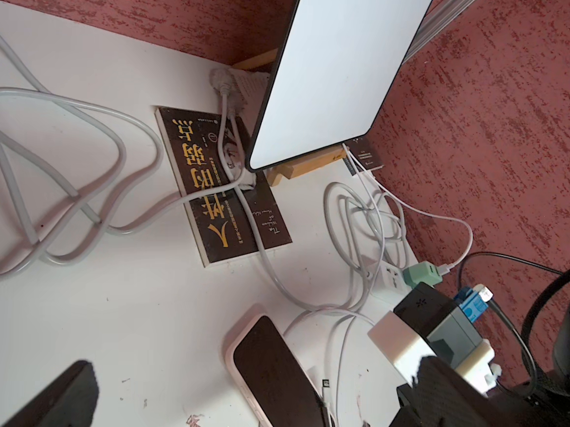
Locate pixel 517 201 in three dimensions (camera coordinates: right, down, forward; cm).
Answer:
(43.7, -2.5, 67.1)

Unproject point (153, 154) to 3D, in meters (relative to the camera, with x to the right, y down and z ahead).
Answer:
(-0.166, -0.070, 0.397)

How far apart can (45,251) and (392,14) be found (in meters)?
0.54

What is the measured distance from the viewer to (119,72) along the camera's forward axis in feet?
1.36

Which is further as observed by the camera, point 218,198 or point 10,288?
point 218,198

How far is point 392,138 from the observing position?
2.684 ft

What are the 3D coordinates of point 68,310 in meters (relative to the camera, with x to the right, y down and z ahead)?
(-0.186, 0.077, 0.274)

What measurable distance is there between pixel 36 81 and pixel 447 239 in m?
0.78

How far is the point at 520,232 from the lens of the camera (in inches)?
26.47

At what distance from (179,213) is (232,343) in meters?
0.15

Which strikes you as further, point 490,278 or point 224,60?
point 490,278

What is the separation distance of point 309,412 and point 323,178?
14.51 inches

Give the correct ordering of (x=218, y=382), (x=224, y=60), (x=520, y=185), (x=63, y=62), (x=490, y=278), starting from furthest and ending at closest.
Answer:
1. (x=490, y=278)
2. (x=520, y=185)
3. (x=224, y=60)
4. (x=63, y=62)
5. (x=218, y=382)

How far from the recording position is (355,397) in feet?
1.47

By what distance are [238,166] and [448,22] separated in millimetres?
567

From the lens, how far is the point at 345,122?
58.6 cm

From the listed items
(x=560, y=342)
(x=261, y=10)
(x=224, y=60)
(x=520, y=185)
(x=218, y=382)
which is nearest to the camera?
(x=560, y=342)

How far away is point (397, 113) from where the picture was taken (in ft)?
2.63

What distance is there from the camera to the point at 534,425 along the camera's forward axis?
0.744 ft

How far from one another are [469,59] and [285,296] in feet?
1.99

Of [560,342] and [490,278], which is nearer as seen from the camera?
[560,342]

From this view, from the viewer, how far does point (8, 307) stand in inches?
9.73

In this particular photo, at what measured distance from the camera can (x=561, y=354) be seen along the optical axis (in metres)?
0.23
